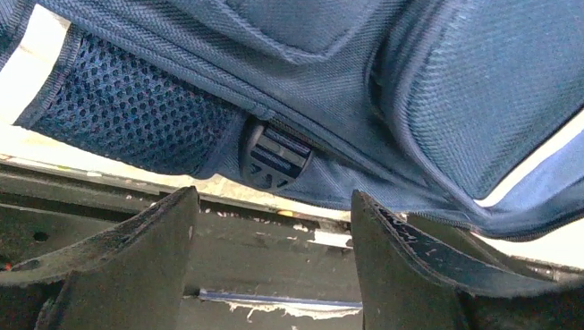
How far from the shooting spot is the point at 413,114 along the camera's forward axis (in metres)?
0.123

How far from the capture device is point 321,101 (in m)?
0.135

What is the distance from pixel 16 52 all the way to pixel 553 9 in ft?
0.563

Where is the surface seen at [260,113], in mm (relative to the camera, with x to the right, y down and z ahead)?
(-11, -18, 135)

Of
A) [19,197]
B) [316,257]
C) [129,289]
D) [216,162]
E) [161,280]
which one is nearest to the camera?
[129,289]

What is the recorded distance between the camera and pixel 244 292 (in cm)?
26.1

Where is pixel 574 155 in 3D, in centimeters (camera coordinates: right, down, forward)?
(13.1, -0.5, 17.7)

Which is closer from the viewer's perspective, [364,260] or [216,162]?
[364,260]

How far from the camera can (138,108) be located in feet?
0.438

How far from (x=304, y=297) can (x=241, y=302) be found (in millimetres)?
50

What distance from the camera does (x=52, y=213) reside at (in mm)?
185

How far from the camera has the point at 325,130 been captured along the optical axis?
0.478 feet

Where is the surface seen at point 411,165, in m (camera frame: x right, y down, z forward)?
(0.051, 0.000, 0.166)

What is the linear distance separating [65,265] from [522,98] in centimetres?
15.3

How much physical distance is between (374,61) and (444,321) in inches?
3.48

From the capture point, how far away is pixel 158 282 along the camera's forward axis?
4.09 inches

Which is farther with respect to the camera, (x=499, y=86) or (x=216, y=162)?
(x=216, y=162)

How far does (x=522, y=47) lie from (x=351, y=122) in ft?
0.205

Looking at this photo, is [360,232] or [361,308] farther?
[361,308]

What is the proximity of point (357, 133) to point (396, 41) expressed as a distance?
0.041 meters

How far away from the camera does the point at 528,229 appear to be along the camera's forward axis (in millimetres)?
242

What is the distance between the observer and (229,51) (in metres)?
0.112

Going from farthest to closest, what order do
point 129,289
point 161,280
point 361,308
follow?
point 361,308
point 161,280
point 129,289
